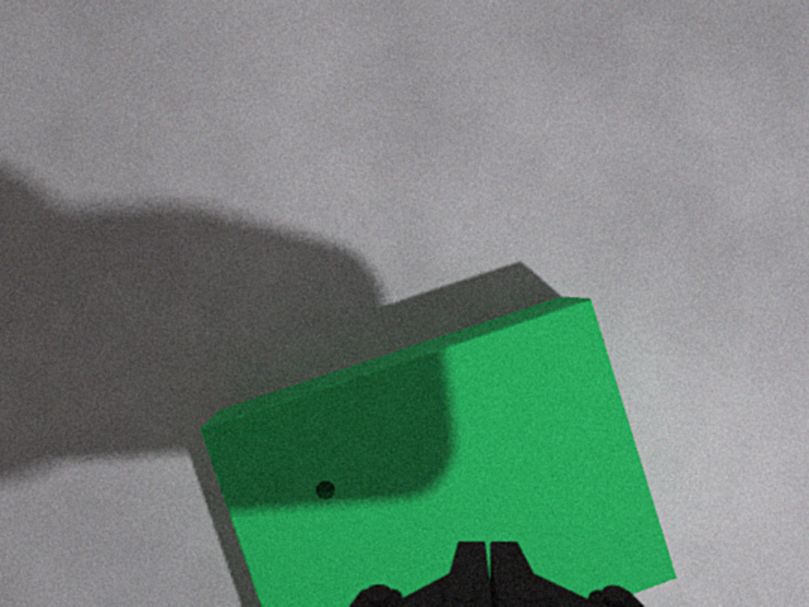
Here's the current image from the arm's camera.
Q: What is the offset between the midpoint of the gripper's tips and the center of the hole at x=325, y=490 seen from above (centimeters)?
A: 3.5 centimeters
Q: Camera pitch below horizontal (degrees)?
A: 86°
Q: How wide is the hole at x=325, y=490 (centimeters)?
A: 0.5 centimeters
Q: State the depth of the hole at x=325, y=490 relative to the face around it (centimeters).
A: 0.7 centimeters
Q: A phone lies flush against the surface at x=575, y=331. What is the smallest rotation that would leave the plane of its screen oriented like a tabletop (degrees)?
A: 0°
